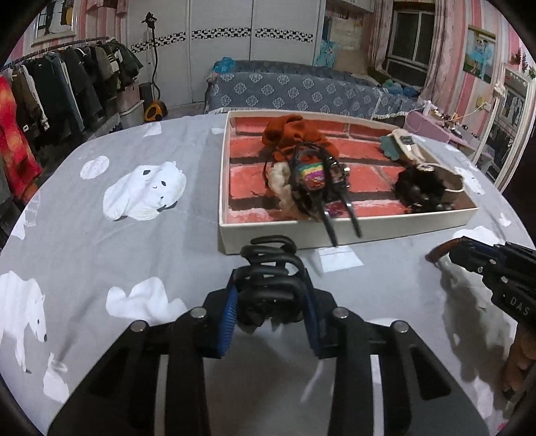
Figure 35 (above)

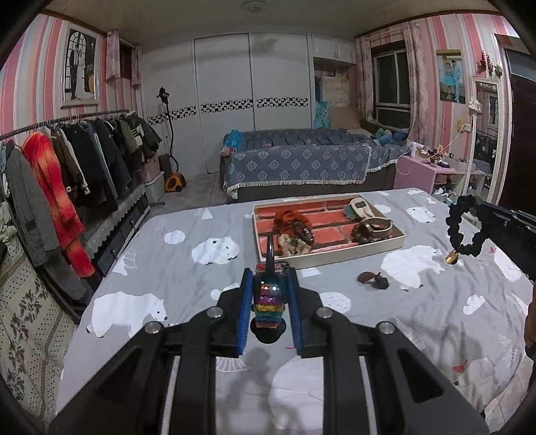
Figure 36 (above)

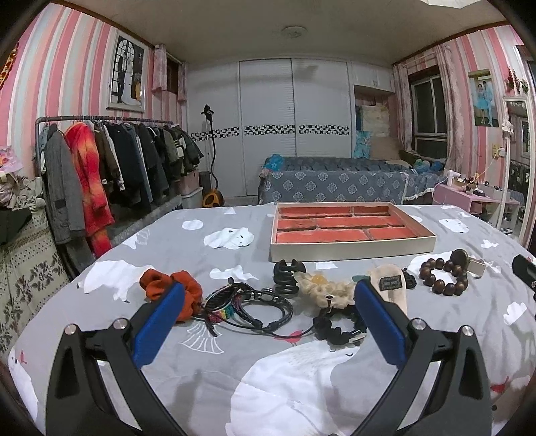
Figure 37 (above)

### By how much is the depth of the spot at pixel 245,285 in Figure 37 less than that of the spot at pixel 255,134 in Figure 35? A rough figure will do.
4 cm

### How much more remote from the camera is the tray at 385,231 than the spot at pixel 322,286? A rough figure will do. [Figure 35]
2 cm

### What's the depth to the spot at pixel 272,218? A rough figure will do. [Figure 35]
18 cm

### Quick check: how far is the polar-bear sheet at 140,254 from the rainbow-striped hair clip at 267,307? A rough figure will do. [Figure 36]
46 cm

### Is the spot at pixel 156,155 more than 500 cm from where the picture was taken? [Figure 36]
Nope

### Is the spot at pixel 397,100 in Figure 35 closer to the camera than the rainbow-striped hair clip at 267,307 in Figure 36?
Nope

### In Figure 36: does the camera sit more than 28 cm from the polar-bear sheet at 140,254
Yep

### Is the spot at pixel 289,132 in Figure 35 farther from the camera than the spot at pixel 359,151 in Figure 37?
Nope

